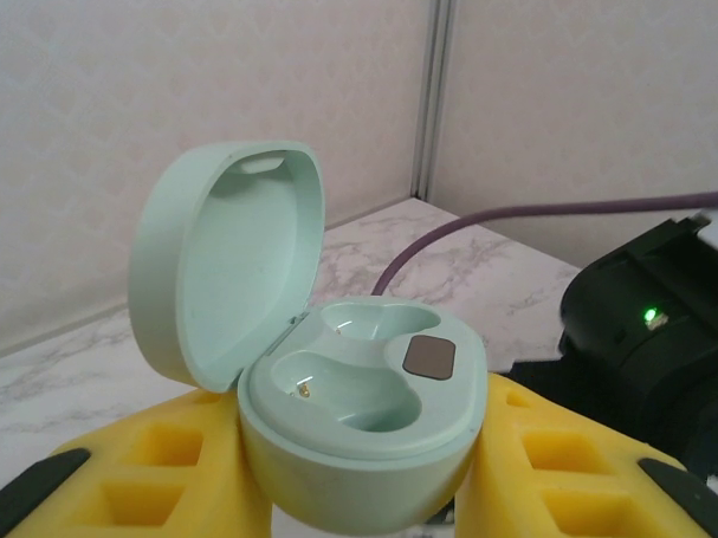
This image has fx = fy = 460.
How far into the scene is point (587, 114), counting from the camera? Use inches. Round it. 29 in
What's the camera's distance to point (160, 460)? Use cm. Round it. 7 cm
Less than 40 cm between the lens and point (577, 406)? yes
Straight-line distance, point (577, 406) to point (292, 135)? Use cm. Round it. 62 cm
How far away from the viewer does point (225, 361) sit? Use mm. 80 mm
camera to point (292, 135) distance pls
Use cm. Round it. 72 cm
